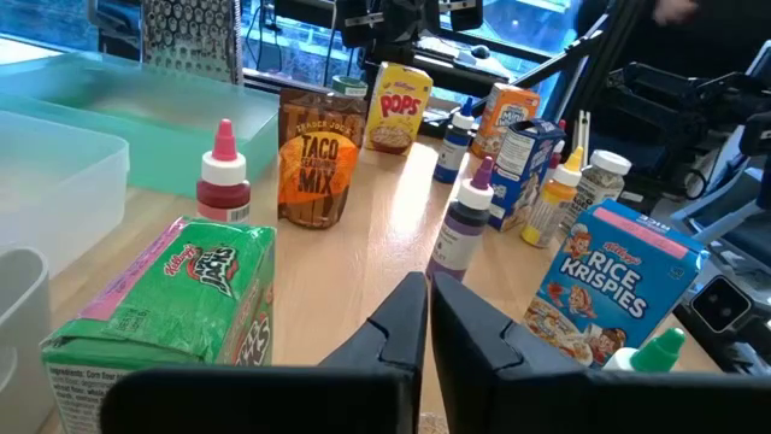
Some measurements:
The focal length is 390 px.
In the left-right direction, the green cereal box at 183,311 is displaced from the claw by 6.8 cm left.
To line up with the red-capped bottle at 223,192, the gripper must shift left.
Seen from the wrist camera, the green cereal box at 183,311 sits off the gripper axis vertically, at 0.6 cm down.
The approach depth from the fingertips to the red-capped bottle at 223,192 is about 15.0 cm.
